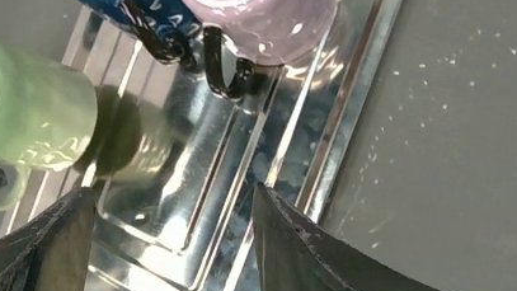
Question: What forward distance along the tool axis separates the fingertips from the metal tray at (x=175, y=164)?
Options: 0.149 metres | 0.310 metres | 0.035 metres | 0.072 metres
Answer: 0.149 metres

